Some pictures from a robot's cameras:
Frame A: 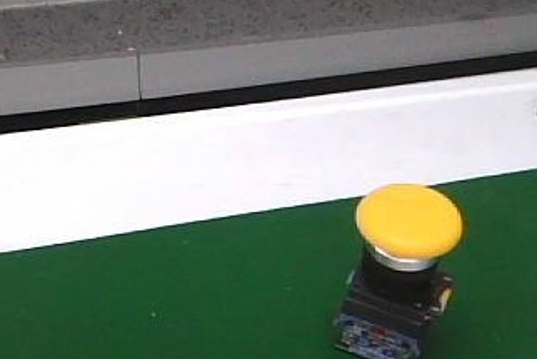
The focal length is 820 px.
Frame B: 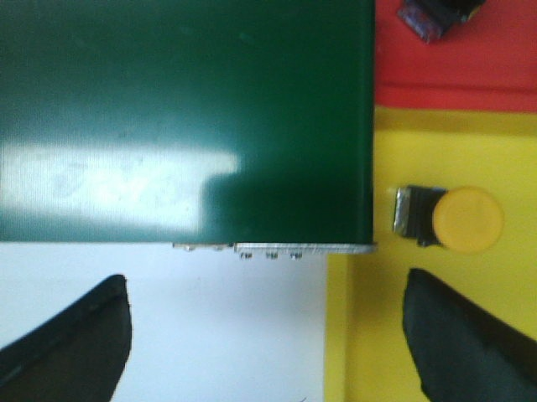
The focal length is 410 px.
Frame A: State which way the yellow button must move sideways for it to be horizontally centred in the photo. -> left
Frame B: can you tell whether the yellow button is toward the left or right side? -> right
